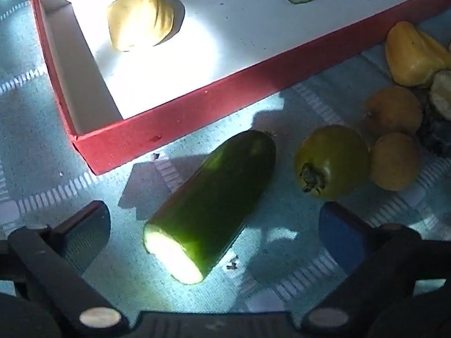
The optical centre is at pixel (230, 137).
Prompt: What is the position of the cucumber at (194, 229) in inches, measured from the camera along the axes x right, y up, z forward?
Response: (-0.3, -1.8, 5.7)

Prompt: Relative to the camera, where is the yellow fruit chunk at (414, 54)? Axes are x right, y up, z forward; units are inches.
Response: (4.5, 1.3, 7.9)

